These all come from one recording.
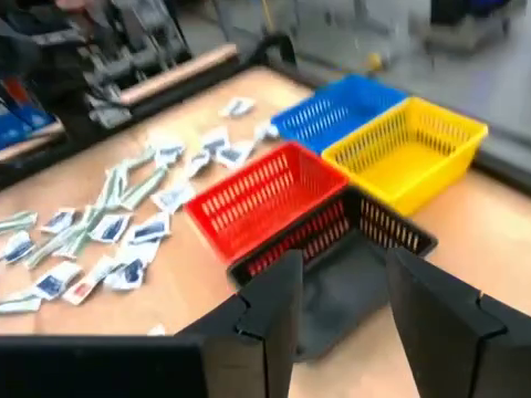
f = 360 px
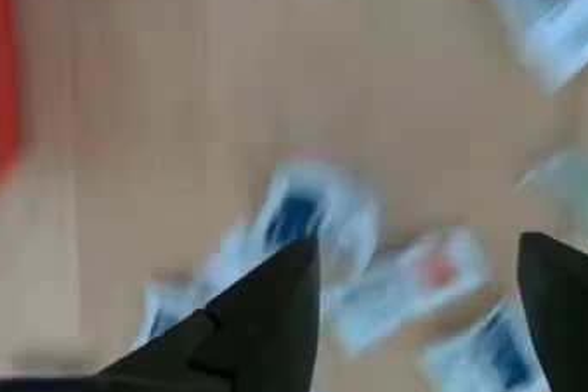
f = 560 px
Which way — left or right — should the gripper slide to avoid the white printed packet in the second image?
left
